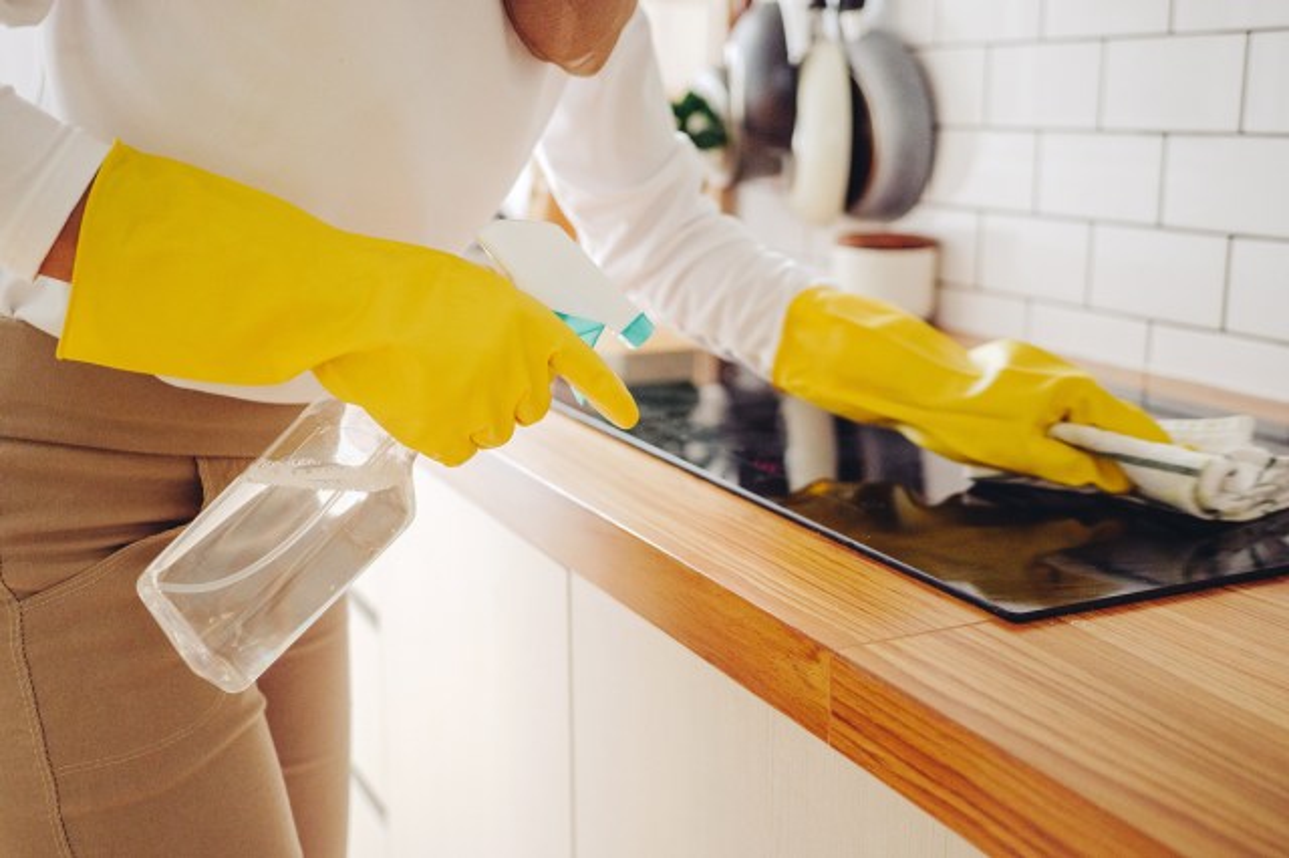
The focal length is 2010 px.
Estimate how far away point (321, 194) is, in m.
1.01
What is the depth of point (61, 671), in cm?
101.0
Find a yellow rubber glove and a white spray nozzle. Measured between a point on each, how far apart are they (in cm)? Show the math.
Yellow rubber glove: pixel (313, 311), depth ≈ 92.9 cm
White spray nozzle: pixel (562, 278), depth ≈ 100.2 cm
Gap across the image ≈ 11.4 cm
Depth gap = 100.2 - 92.9 = 7.3 cm
Distance = sqrt(gap across the image^2 + depth gap^2) = sqrt(11.4^2 + 7.3^2) = 13.5 cm
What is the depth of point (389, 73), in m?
1.00
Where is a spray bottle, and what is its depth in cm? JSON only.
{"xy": [335, 494], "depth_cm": 112.7}
